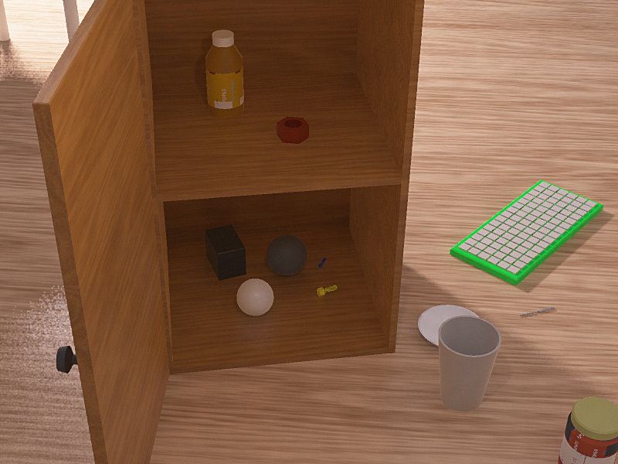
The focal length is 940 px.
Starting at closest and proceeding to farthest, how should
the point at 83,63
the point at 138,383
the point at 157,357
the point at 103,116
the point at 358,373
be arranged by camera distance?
the point at 83,63 → the point at 103,116 → the point at 138,383 → the point at 157,357 → the point at 358,373

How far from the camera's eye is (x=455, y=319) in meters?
1.296

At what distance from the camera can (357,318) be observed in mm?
1451

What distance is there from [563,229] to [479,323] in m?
0.424

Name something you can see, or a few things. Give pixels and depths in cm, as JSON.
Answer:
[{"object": "ball", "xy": [255, 297], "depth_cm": 141.7}]

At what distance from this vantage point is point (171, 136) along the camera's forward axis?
1309mm

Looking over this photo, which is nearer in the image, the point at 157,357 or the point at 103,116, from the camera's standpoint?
the point at 103,116

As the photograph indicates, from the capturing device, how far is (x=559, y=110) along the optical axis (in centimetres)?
204.2

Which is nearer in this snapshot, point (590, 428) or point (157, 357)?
point (590, 428)

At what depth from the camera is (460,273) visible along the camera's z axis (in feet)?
5.133

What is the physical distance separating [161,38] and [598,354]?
0.801 m

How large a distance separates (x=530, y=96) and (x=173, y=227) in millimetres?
927

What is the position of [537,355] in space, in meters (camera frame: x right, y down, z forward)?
(0.339, 0.183, 1.402)

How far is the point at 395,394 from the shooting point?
133.3 centimetres

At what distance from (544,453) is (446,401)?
0.488 feet

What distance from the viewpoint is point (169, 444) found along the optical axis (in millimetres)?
1252

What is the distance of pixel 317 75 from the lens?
1.472 meters

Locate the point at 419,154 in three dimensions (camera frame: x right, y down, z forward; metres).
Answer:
(0.220, -0.155, 1.884)
